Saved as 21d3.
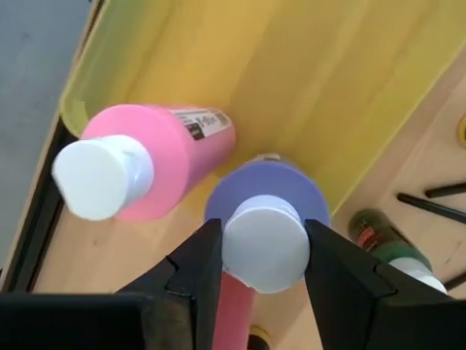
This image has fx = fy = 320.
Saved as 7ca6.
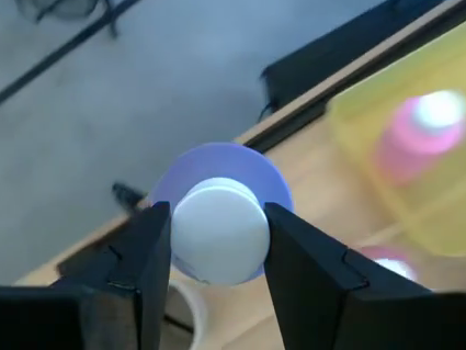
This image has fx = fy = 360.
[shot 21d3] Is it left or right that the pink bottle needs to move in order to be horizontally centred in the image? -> right
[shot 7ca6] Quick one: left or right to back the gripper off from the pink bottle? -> left
